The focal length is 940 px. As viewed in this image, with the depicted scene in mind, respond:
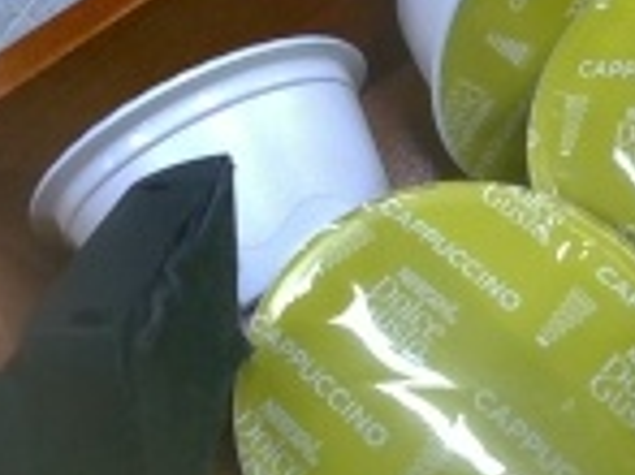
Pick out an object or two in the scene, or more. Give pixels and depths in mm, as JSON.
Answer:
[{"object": "green foil lid", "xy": [473, 438], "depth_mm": 103}, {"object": "white pod turned bottom-up", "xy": [291, 144], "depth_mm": 122}]

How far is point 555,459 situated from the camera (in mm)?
101

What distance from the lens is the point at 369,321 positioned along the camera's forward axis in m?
0.11

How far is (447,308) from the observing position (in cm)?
11.0

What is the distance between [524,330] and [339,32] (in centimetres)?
6.5

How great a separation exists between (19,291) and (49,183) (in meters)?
0.01

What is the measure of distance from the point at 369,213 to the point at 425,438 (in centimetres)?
2.9

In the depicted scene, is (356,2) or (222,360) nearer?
(222,360)

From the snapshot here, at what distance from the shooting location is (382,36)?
0.510 feet

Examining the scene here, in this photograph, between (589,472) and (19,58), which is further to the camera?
(19,58)

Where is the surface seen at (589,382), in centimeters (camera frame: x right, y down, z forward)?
(3.1, 1.6, 10.4)

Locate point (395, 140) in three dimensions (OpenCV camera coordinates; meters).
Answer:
(0.013, -0.016, 0.157)

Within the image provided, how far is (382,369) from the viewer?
0.11 m

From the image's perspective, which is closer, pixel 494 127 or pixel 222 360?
pixel 222 360

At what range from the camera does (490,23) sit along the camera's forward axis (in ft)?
0.41

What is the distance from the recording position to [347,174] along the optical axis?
12.3cm

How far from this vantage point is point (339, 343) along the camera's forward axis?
0.11 m
